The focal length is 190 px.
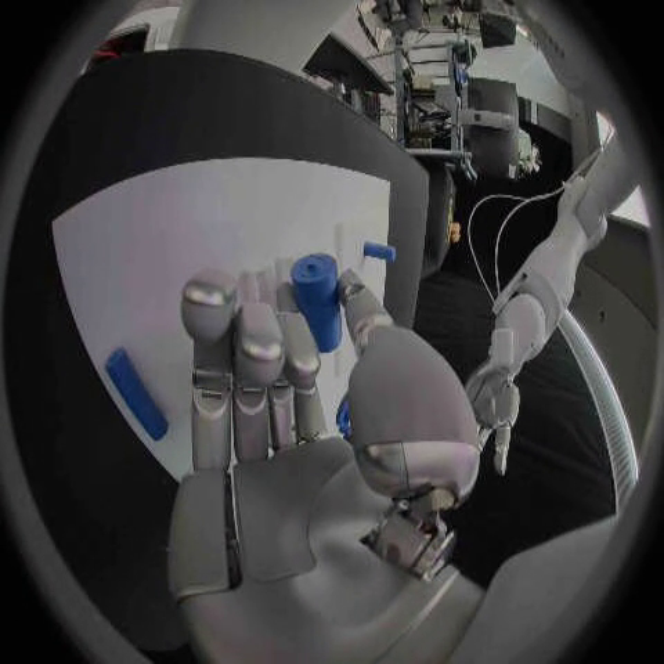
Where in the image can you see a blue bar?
(133, 394)

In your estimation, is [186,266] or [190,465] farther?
[190,465]

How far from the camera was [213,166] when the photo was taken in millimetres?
88

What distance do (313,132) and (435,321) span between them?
1817 mm

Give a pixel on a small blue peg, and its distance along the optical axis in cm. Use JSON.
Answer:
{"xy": [376, 249], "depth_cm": 23.0}

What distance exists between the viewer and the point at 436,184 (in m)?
1.022

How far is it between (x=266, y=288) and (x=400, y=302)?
1.435ft

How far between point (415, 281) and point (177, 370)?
68.2 centimetres

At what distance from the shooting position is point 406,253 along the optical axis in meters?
0.440

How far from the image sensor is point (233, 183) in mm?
101

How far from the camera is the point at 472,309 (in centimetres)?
177.7

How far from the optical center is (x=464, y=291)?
210.4cm

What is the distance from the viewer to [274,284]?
149 mm

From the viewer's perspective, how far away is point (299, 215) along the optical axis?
0.152 metres

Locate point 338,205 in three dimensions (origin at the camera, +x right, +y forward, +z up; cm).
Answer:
(1.2, 18.7, 11.2)

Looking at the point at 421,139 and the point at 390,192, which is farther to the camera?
the point at 421,139

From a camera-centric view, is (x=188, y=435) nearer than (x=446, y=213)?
Yes

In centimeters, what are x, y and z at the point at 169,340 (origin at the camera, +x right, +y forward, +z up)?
(-10.1, 9.4, -0.5)

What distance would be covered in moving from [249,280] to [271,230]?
1.43 inches
